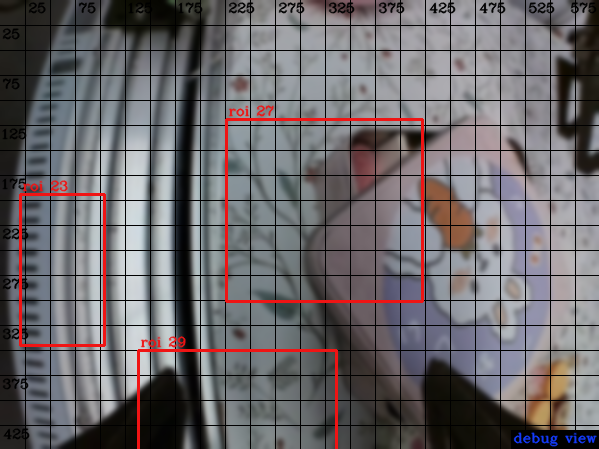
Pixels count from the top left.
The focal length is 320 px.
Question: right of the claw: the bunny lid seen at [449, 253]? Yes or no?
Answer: yes

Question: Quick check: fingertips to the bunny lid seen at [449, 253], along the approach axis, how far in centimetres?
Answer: 8.4

